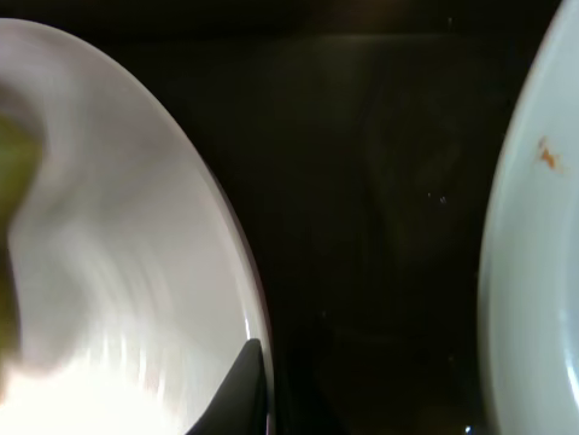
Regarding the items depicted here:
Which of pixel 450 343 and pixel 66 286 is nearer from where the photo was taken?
pixel 450 343

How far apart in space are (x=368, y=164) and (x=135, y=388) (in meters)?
0.091

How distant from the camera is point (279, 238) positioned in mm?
102

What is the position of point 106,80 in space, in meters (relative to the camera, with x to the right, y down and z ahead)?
(-0.052, -0.039, 0.109)

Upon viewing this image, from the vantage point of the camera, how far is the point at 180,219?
0.107 metres

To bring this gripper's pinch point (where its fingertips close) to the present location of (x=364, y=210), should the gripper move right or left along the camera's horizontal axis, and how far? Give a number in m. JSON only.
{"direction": "right", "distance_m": 0.023}

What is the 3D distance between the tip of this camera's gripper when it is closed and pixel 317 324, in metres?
0.015

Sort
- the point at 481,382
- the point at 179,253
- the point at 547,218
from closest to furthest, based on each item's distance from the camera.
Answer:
the point at 547,218
the point at 481,382
the point at 179,253

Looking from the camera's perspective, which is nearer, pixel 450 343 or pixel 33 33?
pixel 450 343

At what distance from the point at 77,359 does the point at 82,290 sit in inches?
0.86

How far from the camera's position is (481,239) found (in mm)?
86

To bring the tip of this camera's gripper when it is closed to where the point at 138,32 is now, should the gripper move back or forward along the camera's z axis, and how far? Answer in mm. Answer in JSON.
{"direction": "forward", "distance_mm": 18}

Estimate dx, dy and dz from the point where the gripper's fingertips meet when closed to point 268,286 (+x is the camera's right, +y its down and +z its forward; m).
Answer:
(-0.001, -0.016, 0.007)

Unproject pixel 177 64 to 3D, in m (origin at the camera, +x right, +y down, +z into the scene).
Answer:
(-0.032, -0.043, 0.109)

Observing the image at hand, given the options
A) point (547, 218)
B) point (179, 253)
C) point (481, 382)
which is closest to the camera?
point (547, 218)

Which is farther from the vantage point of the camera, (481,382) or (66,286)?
(66,286)

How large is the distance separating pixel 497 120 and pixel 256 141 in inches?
2.20

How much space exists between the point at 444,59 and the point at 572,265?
5.0 centimetres

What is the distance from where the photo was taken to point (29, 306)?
0.407 feet

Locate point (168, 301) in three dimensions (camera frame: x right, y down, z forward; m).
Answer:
(-0.034, 0.024, 0.109)

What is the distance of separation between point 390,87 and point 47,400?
0.454 feet

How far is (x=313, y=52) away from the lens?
9.7cm

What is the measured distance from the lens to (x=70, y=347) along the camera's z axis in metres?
0.119

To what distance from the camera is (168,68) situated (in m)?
0.110

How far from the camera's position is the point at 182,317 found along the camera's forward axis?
4.25 inches

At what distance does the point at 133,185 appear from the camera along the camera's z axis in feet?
0.359
